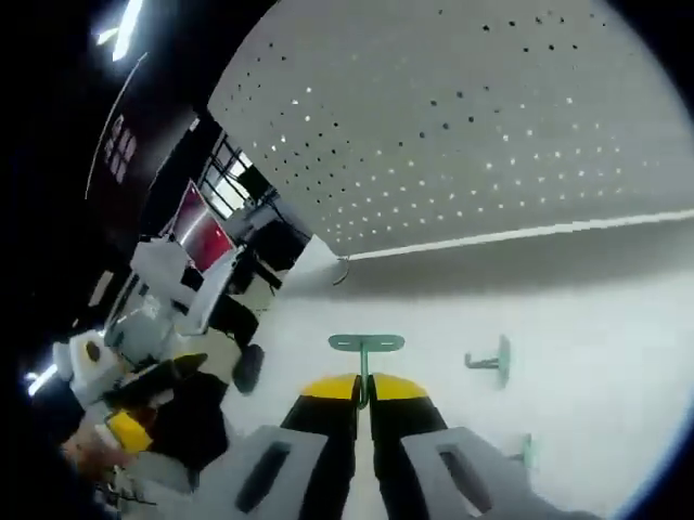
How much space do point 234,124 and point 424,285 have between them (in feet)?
1.143

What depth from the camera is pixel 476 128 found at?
0.160 metres

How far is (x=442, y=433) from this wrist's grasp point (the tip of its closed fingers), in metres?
0.075

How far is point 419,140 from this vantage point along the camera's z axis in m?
0.195

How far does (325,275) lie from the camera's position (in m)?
0.433

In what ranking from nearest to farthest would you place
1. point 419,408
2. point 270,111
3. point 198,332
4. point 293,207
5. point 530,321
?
1. point 419,408
2. point 530,321
3. point 270,111
4. point 293,207
5. point 198,332

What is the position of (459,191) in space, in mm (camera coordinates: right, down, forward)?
(106, -81, 223)

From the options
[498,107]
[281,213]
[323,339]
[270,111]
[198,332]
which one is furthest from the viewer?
[281,213]

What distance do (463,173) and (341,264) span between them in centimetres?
27.7

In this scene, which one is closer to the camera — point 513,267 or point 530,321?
point 530,321

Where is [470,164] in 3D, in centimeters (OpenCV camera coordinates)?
(10.7, -10.0, 19.2)

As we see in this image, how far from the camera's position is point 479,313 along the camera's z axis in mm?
206

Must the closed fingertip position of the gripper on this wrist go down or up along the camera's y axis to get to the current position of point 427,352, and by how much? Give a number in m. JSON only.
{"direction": "down", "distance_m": 0.033}

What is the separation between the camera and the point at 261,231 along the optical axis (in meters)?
2.397

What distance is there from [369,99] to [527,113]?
0.147 meters

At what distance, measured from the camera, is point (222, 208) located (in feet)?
14.754

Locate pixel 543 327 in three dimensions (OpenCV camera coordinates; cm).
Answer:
(16.3, 5.5, 15.1)

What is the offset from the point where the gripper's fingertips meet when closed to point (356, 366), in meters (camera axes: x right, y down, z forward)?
(-0.017, 0.065, 0.127)

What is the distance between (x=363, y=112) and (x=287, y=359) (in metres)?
0.358

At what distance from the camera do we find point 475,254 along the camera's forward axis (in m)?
0.258

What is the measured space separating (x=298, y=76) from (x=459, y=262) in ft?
0.933

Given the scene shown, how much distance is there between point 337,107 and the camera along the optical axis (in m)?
0.194

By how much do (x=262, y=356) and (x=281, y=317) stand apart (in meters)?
0.089

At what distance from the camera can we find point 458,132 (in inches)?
6.77

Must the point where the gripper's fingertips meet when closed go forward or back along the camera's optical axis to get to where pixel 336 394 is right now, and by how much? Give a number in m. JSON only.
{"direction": "back", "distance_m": 0.047}

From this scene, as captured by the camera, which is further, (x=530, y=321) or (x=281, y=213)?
(x=281, y=213)

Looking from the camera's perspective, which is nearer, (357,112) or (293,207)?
(357,112)
